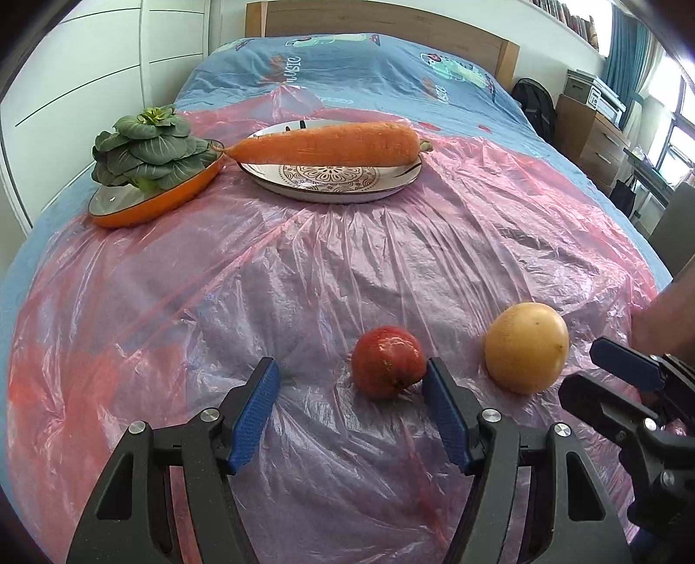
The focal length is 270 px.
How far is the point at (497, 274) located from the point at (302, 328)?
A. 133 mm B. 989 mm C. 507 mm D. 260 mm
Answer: A.
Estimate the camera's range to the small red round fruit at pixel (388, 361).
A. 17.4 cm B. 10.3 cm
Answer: B.
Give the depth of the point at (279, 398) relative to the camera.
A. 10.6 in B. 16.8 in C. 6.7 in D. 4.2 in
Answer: D.
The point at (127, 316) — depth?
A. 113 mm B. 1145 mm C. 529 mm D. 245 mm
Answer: A.
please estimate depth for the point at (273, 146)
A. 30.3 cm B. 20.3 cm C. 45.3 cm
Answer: B.
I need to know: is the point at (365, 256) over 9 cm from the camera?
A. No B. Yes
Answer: B.
